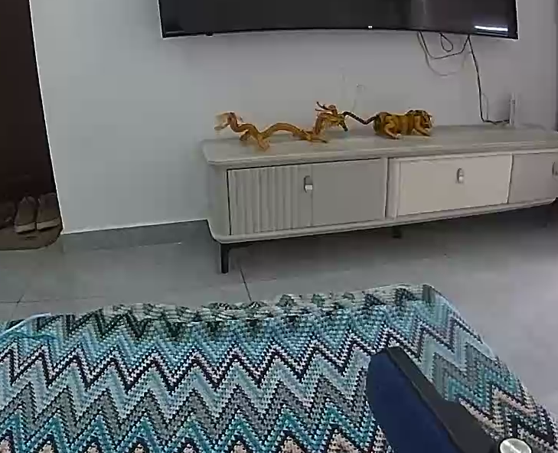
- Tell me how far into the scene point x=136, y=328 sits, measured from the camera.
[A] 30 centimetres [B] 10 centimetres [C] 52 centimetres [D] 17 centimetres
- C
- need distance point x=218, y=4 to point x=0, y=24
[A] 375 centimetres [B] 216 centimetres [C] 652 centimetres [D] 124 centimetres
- D
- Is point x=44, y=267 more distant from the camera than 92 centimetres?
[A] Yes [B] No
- A
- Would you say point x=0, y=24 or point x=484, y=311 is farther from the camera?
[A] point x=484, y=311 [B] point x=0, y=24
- B
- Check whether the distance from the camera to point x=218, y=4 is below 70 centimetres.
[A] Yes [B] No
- B
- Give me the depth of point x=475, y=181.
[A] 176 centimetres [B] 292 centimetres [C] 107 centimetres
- A
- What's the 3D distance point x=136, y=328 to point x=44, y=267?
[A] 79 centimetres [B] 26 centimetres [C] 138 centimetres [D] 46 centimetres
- C
